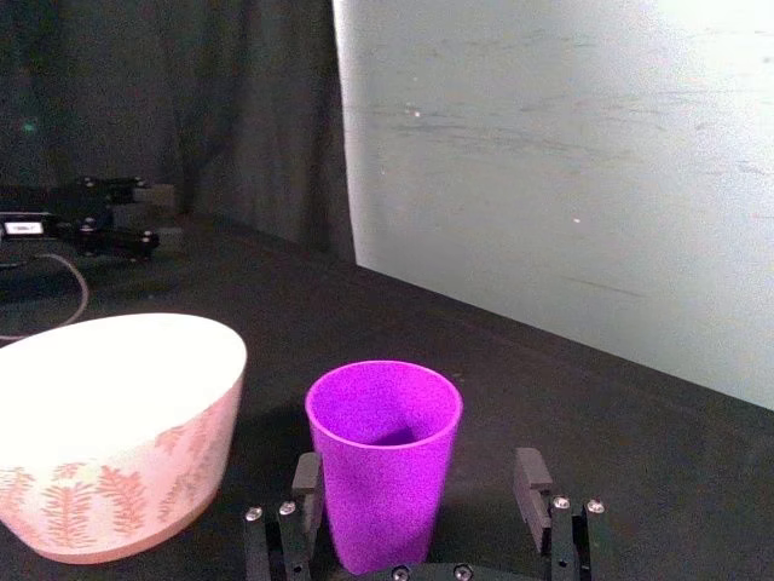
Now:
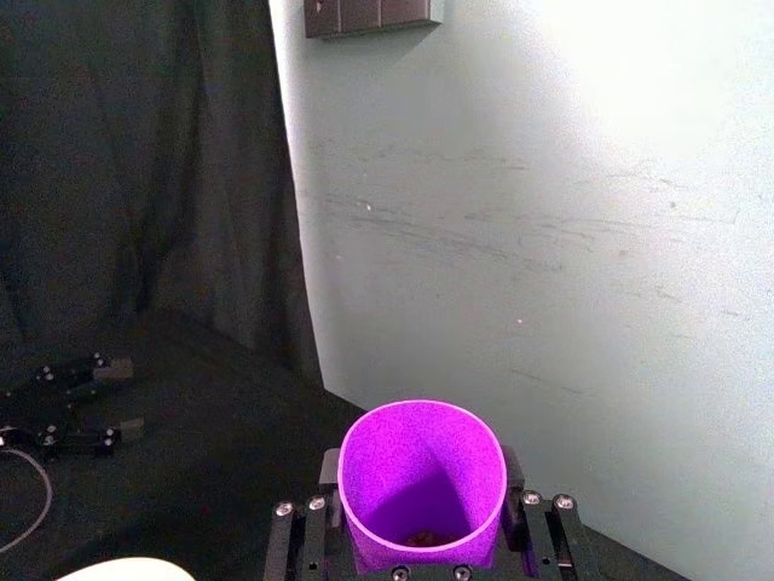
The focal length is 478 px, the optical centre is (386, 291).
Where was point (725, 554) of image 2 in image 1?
out of view
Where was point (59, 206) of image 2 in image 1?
[109, 93]
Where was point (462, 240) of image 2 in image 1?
[517, 136]
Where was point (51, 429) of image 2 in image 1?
[89, 219]
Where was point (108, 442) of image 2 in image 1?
[145, 240]
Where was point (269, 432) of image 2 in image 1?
[309, 292]
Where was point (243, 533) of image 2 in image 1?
[281, 357]
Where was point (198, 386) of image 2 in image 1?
[238, 261]
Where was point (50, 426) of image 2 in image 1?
[88, 218]
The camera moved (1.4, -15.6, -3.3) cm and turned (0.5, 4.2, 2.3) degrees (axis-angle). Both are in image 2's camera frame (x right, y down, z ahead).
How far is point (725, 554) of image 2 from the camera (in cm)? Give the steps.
In image 1: out of view, so can't triangulate
Depth ≈ 65.4 cm
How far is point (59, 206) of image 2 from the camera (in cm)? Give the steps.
In image 1: (109, 93)
Lens distortion: small
Without the rotation = (109, 93) rotated by (-0.5, -4.2, -2.3) degrees = (53, 101)
Shift in y = 101 - 206 = -105 px
Pixels from centre = 101 - 291 = -190 px
Depth = (focal length × move down - pixels from centre × move ahead) / shift = (478 × (-15.6) - (-190) × (-3.3)) / (-105) = (-7456.8 - 627) / (-105) = -8083.8 / (-105) = 77.0 cm
